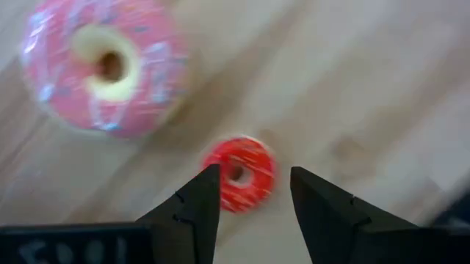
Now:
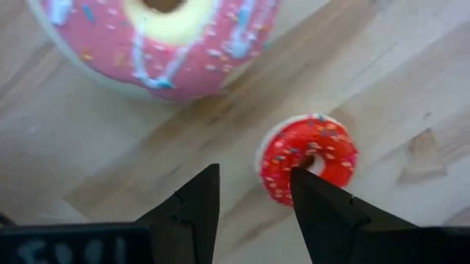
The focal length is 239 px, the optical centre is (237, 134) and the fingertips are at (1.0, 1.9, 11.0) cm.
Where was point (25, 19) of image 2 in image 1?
[27, 106]
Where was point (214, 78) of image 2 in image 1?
[148, 119]
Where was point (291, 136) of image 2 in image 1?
[219, 153]
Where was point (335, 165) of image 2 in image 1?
[260, 174]
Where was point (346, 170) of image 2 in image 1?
[268, 177]
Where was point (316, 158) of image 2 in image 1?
[244, 170]
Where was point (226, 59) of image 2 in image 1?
[153, 105]
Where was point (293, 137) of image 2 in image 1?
[220, 153]
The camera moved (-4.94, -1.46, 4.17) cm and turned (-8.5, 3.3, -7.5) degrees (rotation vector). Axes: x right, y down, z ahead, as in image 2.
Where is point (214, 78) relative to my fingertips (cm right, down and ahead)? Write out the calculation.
Match in image 1: (148, 119)
Lens distortion: small
Without the rotation = (148, 119) rotated by (8.5, -3.3, 7.5) degrees = (135, 69)
Parallax in x = 135 − 214 = -79 px
Pixels from centre = 135 − 237 = -102 px
Depth = (focal length × move right − pixels from centre × move ahead) / parallax = (239 × (-4.94) − (-102) × 4.17) / (-79) = (-1180.66 − (-425.34)) / (-79) = -755.32 / (-79) = 9.6 cm
Right of the camera = (x − centre x) × depth / focal length = (214 − 237) × 9.6 / 239 = -0.9 cm
Down from the camera = (y − centre y) × depth / focal length = (78 − 134) × 9.6 / 239 = -2.2 cm
Offset = (right, down, depth) − fingertips = (-0.9, -2.2, 9.6) − (1.0, 1.9, 11.0) = (-1.9, -4.1, -1.4) cm
Between the fingers? no
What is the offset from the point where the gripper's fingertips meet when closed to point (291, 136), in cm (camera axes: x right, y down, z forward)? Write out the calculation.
Match in image 1: (219, 153)
Lens distortion: small
Without the rotation = (219, 153) rotated by (8.5, -3.3, 7.5) degrees = (205, 114)
Parallax in x = 205 − 291 = -86 px
Pixels from centre = 205 − 237 = -32 px
Depth = (focal length × move right − pixels from centre × move ahead) / parallax = (239 × (-4.94) − (-32) × 4.17) / (-86) = (-1180.66 − (-133.44)) / (-86) = -1047.22 / (-86) = 12.2 cm
Right of the camera = (x − centre x) × depth / focal length = (291 − 237) × 12.2 / 239 = 2.8 cm
Down from the camera = (y − centre y) × depth / focal length = (136 − 134) × 12.2 / 239 = 0.1 cm
Offset = (right, down, depth) − fingertips = (2.8, 0.1, 12.2) − (1.0, 1.9, 11.0) = (1.8, -1.8, 1.2) cm
Between the fingers? no
